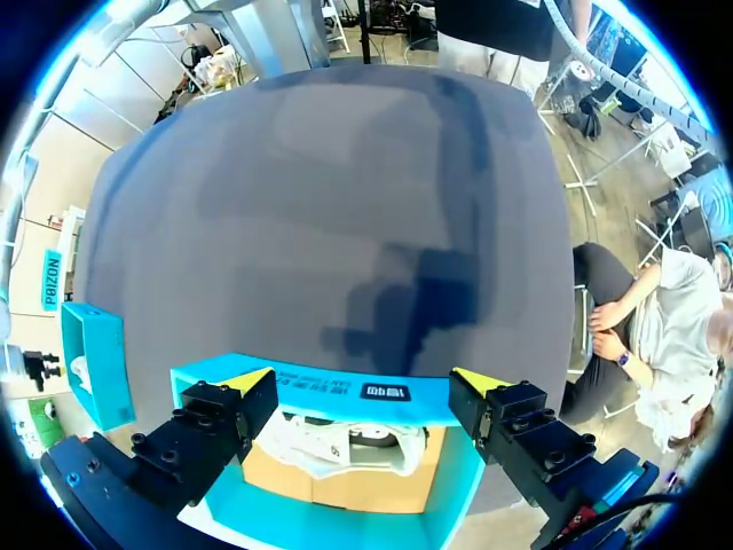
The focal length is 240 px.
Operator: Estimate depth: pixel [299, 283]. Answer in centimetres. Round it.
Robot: approx. 35 centimeters
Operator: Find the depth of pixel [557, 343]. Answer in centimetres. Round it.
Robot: approx. 31 centimeters
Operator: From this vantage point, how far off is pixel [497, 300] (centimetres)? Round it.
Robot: approx. 33 centimeters
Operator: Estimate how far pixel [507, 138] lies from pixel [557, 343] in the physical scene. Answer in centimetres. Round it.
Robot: approx. 40 centimeters
